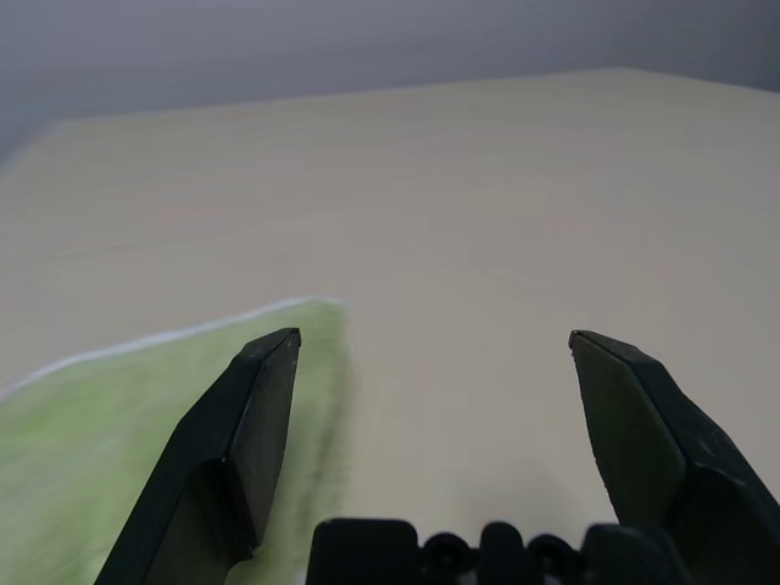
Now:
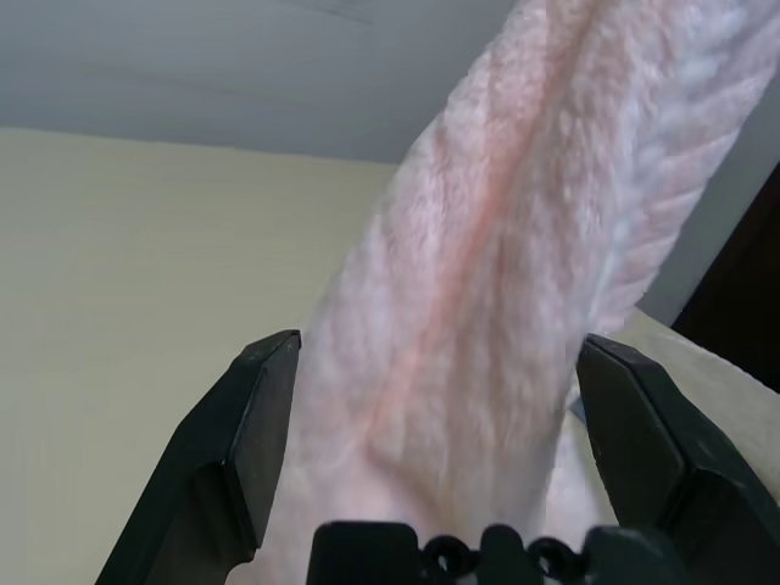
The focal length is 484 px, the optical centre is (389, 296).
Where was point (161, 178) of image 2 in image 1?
[398, 111]
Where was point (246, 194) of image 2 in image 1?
[470, 110]
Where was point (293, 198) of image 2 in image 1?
[511, 107]
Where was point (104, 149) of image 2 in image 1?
[346, 103]
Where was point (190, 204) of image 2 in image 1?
[430, 121]
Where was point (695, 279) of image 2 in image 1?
out of view
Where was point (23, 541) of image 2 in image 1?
[433, 275]
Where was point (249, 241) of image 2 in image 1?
[491, 134]
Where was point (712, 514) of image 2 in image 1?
on the gripper
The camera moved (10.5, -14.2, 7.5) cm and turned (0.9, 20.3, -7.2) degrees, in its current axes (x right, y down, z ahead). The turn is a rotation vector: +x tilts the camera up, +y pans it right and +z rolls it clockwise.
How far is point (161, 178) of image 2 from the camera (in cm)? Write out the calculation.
In image 1: (398, 111)
Lens distortion: small
Without the rotation = (398, 111) rotated by (-0.9, -20.3, 7.2) degrees = (246, 102)
Parallax in x = 246 - 161 = 85 px
Pixels from centre = 246 - 389 = -143 px
Depth = (focal length × move right - pixels from centre × move ahead) / parallax = (484 × 10.5 - (-143) × 7.5) / 85 = (5082 - (-1072.5)) / 85 = 6154.5 / 85 = 72.4 cm
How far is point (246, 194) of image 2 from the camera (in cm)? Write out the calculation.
In image 1: (470, 110)
Lens distortion: small
Without the rotation = (470, 110) rotated by (-0.9, -20.3, 7.2) degrees = (319, 120)
Parallax in y = 120 - 194 = -74 px
Pixels from centre = 120 - 296 = -176 px
Depth = (focal length × move down - pixels from centre × move ahead) / parallax = (484 × (-14.2) - (-176) × 7.5) / (-74) = (-6872.8 - (-1320)) / (-74) = -5552.8 / (-74) = 75.0 cm
